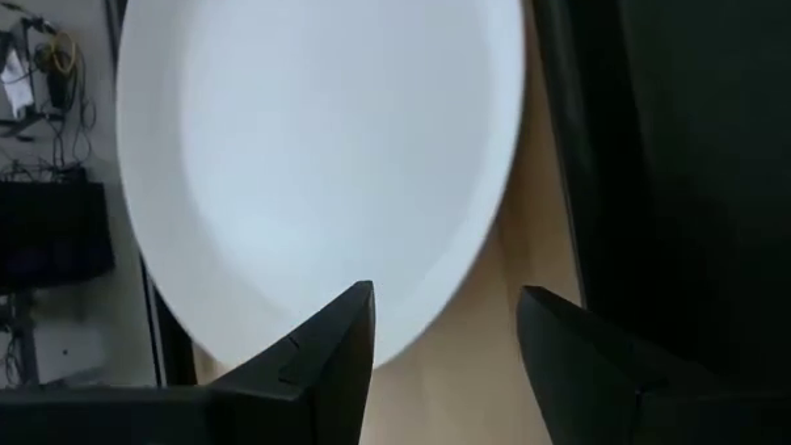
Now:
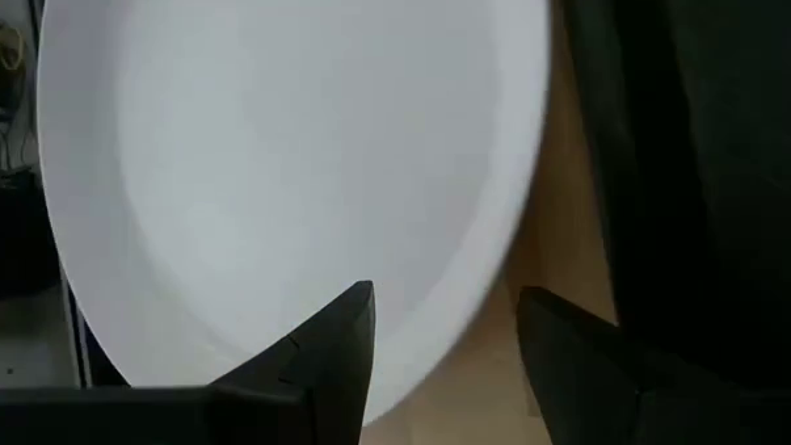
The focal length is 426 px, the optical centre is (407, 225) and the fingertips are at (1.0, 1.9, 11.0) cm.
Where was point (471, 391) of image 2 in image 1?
[469, 342]
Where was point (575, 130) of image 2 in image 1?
[547, 131]
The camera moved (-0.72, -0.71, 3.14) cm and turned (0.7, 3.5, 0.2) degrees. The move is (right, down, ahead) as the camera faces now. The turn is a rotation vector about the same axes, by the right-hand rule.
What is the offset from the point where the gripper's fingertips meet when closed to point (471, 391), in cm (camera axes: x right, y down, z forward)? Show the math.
Same point in image 1: (469, 342)
Lens distortion: small
Corrected for the turn = (469, 342) rotated by (-0.7, -3.5, -0.2) degrees = (443, 347)
Parallax in y = 347 - 391 = -44 px
Pixels from centre = 347 - 225 = 122 px
Depth = (focal length * move down - pixels from centre * move ahead) / parallax = (426 * (-0.71) - 122 * 3.14) / (-44) = (-302.46 - 383.08) / (-44) = -685.54 / (-44) = 15.6 cm
Right of the camera = (x - centre x) * depth / focal length = (471 - 407) * 15.6 / 426 = 2.3 cm
Down from the camera = (y - centre y) * depth / focal length = (391 - 225) * 15.6 / 426 = 6.1 cm
Offset = (right, down, depth) - fingertips = (2.3, 6.1, 15.6) - (1.0, 1.9, 11.0) = (1.3, 4.2, 4.6) cm
Between the fingers? no
